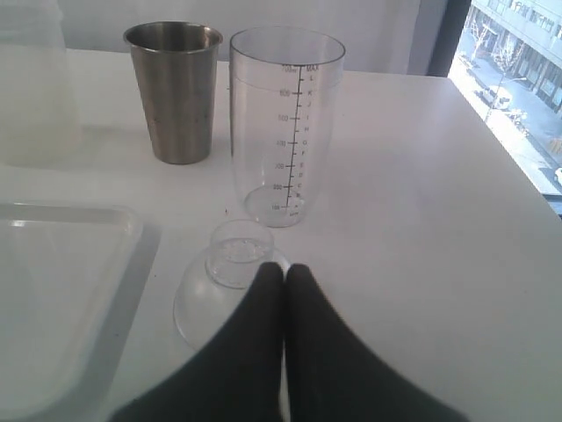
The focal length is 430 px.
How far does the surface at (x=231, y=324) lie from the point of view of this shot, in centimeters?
Estimated at 9.0 cm.
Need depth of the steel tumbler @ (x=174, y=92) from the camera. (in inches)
About 16.1 in from the camera.
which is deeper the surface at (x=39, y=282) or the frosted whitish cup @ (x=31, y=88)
That's the frosted whitish cup @ (x=31, y=88).
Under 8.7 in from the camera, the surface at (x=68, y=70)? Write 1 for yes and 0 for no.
0
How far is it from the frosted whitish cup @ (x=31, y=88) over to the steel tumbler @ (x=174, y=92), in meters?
Roughly 0.135 m.
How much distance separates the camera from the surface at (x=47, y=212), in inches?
Depth: 14.8 in.
